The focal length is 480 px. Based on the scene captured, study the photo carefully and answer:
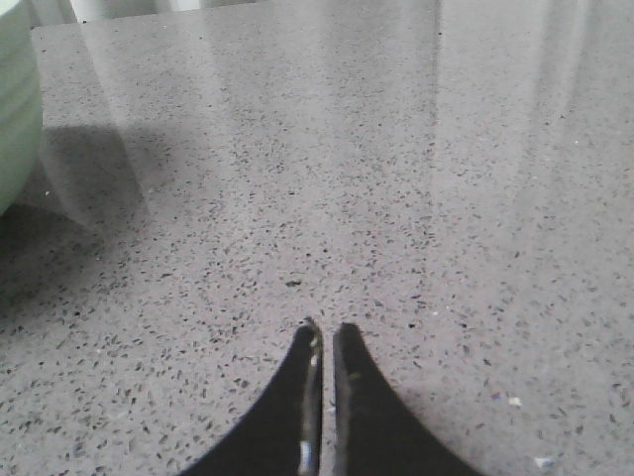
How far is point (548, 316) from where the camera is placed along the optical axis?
0.547ft

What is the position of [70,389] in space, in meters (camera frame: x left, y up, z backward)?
(0.083, -0.053, -0.162)

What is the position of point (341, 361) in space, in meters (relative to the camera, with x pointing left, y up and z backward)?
(-0.004, -0.026, -0.093)

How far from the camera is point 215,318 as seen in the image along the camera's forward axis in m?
0.18

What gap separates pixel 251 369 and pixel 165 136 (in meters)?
0.20

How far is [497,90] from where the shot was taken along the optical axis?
31.8cm

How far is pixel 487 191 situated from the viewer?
0.23 m

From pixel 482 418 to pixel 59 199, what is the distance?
0.23 meters

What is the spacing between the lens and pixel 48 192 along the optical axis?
0.879 ft

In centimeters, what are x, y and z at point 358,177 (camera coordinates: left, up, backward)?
(-1.9, 2.6, -25.0)

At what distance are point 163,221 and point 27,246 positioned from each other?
6.3 cm

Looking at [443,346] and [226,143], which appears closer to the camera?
[443,346]

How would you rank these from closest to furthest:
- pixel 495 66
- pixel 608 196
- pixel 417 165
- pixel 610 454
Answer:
pixel 610 454 → pixel 608 196 → pixel 417 165 → pixel 495 66

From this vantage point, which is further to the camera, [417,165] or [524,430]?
[417,165]

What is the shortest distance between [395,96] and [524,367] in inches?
8.66

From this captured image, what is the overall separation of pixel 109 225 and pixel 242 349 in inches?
4.35

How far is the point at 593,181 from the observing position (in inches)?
8.93

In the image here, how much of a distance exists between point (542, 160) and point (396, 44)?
0.694 ft

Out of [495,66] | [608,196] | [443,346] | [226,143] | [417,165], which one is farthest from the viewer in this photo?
[495,66]

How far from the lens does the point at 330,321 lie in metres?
0.17

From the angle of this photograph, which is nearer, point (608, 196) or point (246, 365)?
point (246, 365)

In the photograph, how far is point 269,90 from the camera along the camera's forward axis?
358mm

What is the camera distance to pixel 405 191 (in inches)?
9.27
